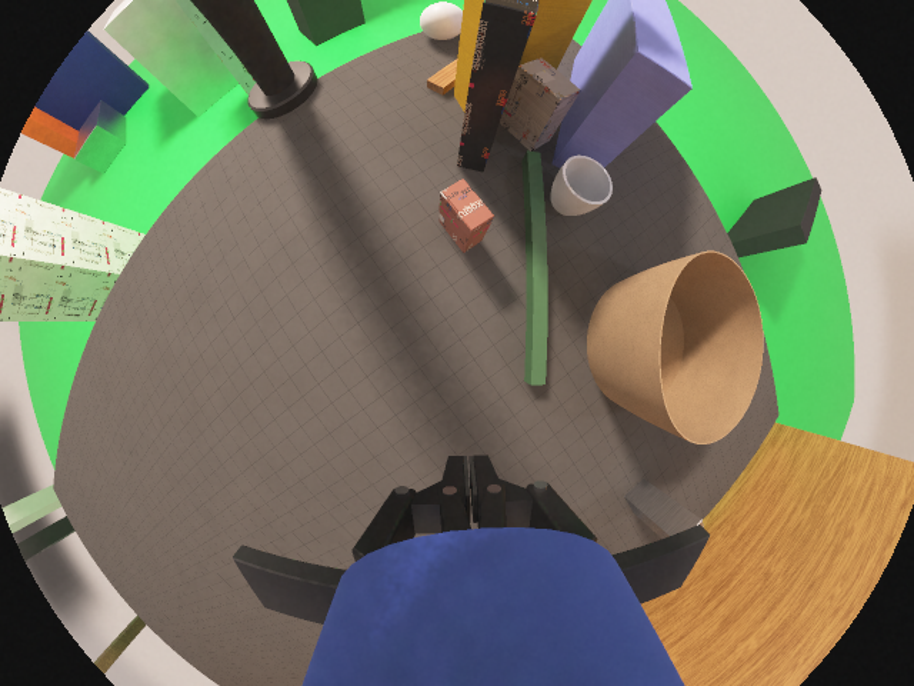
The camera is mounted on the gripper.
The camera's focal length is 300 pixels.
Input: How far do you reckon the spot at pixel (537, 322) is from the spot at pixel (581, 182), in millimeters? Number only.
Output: 149
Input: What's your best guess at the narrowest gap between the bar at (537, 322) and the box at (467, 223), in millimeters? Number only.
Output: 41
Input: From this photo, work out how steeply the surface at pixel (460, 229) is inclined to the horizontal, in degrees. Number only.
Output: 89
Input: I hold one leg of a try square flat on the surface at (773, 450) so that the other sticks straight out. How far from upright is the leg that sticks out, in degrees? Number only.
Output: 90
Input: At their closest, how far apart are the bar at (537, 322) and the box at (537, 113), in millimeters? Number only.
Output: 12
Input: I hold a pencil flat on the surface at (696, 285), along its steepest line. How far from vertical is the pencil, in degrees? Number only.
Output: 3
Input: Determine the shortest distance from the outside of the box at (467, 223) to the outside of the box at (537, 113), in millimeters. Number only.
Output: 105
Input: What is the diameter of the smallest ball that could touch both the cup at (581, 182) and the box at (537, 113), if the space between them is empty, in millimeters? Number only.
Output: 39
